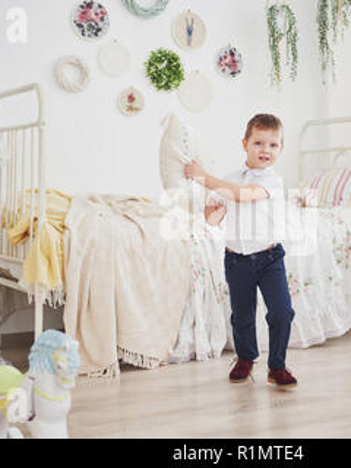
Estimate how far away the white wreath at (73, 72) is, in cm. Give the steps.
Edges: (72, 56), (72, 93)
Actual size ≈ 19.5 cm
Size in pixels = 93 - 56 = 37 px
Focal length ≈ 800 px
Distance from the camera = focal length · actual size / size in pixels = 800 · 19.5 / 37 = 421.6 cm
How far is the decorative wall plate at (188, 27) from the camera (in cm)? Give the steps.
Edges: (188, 9), (188, 50)
Actual size ≈ 22.8 cm
Size in pixels = 50 - 9 = 41 px
Distance from the camera = focal length · actual size / size in pixels = 800 · 22.8 / 41 = 444.9 cm
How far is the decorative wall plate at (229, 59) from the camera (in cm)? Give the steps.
Edges: (230, 45), (230, 77)
Actual size ≈ 18.5 cm
Size in pixels = 77 - 45 = 32 px
Distance from the camera = focal length · actual size / size in pixels = 800 · 18.5 / 32 = 462.5 cm
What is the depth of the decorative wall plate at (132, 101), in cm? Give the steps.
Edges: (130, 87), (130, 116)
Actual size ≈ 15.9 cm
Size in pixels = 116 - 87 = 29 px
Distance from the camera = focal length · actual size / size in pixels = 800 · 15.9 / 29 = 438.6 cm
